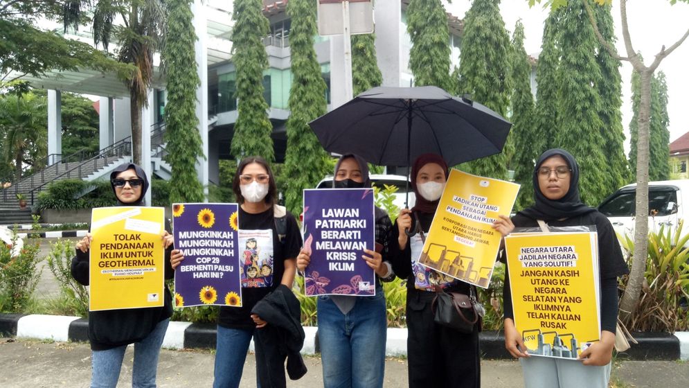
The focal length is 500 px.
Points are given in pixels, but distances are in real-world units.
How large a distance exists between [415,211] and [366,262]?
394 mm

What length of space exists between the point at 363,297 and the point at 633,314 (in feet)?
10.2

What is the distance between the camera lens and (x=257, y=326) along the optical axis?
103 inches

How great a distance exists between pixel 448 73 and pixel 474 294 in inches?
571

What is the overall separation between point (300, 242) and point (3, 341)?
4125mm

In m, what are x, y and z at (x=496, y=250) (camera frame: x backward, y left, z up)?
(-2.44, -0.74, -0.28)

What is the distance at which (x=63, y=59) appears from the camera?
12344 mm

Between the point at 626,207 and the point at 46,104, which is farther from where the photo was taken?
the point at 46,104

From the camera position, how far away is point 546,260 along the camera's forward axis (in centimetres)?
229

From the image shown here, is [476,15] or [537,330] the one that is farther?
[476,15]

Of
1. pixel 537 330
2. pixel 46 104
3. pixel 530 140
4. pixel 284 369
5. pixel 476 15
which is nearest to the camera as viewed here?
pixel 537 330

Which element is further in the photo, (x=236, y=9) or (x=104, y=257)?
(x=236, y=9)

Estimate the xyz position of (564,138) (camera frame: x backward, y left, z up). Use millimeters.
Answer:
(-16469, -7234, 1814)

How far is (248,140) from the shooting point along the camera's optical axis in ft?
58.7

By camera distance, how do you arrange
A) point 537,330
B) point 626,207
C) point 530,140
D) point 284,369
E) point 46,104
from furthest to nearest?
point 46,104, point 530,140, point 626,207, point 284,369, point 537,330

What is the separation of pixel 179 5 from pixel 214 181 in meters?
10.6

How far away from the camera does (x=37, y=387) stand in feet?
13.0

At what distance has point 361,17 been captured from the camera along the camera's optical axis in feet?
15.0

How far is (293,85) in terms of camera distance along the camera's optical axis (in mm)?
16688

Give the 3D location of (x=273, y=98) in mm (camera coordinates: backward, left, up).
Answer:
(-23375, 3304, 4486)

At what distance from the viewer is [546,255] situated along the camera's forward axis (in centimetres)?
228

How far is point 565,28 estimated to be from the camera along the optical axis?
16078 mm

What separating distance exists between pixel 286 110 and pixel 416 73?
923 cm
